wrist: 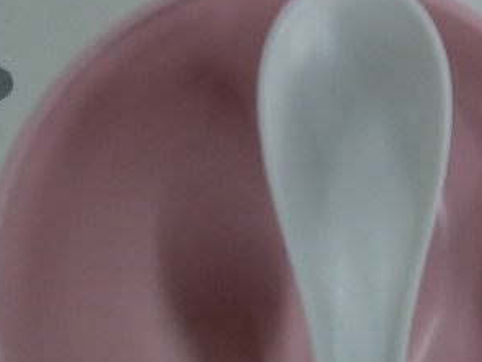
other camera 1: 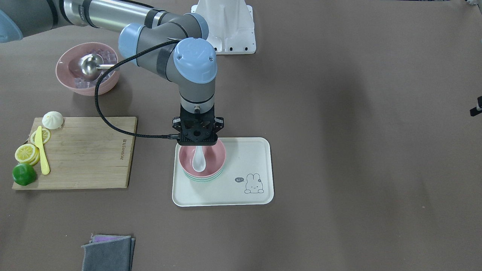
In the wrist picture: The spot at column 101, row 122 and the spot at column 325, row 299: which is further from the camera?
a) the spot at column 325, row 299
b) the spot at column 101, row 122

b

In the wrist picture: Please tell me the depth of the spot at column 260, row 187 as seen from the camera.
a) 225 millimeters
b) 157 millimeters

a

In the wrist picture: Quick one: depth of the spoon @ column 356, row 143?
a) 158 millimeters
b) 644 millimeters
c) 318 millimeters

a

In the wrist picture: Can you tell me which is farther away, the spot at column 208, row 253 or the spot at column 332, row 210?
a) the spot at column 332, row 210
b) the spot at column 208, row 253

b

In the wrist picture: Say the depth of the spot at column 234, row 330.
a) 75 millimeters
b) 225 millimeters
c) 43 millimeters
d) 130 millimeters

b

